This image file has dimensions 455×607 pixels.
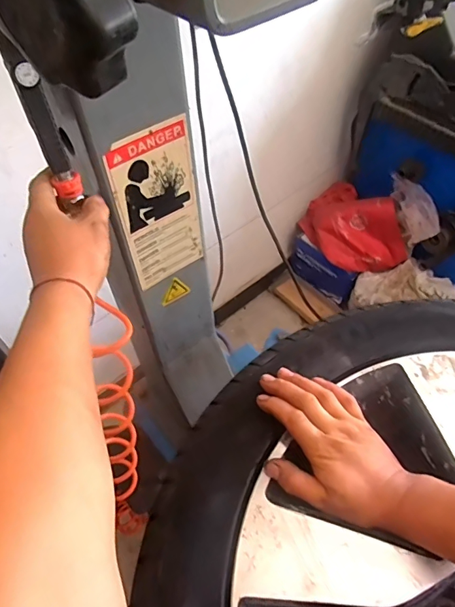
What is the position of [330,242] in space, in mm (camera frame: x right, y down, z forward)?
(340, -199, 1458)

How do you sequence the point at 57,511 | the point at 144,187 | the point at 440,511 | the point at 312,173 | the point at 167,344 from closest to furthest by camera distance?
1. the point at 57,511
2. the point at 440,511
3. the point at 144,187
4. the point at 167,344
5. the point at 312,173

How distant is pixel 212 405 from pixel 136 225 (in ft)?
0.722

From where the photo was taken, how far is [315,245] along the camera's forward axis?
1.562m

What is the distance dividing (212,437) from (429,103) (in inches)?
44.21

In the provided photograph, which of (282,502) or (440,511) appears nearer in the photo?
(440,511)

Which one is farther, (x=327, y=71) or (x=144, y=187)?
(x=327, y=71)

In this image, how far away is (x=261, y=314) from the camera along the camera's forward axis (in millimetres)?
1650

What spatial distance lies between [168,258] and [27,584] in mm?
434

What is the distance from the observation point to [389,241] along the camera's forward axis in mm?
1433

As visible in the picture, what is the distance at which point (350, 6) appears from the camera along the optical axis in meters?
1.045

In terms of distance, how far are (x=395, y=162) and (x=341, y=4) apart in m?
0.493

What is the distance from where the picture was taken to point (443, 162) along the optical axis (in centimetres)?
121.9

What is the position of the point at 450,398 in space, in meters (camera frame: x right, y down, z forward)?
(0.233, 0.099, 0.461)

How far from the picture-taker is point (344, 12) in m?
1.054

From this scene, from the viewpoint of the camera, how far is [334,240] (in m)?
1.455

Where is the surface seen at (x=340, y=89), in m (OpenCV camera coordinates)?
(0.325, -0.613, 1.266)

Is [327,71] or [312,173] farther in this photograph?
[312,173]

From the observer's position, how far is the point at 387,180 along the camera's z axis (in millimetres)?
1428

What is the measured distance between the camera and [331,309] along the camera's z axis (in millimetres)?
1594

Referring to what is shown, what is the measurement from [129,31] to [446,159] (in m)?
1.257

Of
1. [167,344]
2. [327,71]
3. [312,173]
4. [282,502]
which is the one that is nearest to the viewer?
[282,502]

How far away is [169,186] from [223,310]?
1099mm
